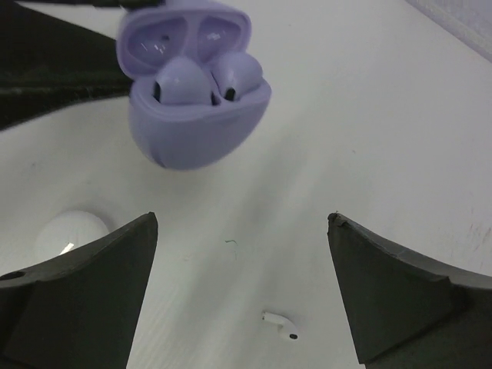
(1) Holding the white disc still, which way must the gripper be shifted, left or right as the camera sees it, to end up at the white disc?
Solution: left
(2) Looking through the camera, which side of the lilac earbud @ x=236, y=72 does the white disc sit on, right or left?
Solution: left
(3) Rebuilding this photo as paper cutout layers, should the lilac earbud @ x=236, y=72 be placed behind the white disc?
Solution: no
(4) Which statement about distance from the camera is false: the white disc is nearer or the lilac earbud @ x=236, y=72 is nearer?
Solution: the white disc is nearer
